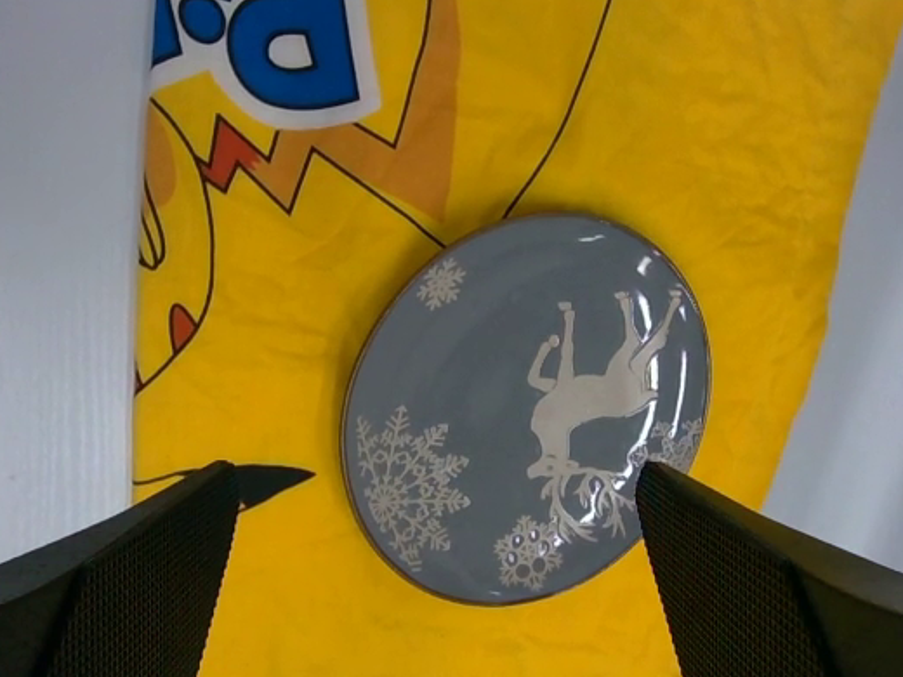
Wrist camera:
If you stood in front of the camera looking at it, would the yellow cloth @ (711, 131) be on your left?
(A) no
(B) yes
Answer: (B) yes
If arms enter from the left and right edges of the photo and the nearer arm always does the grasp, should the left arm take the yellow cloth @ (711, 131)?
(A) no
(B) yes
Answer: (A) no
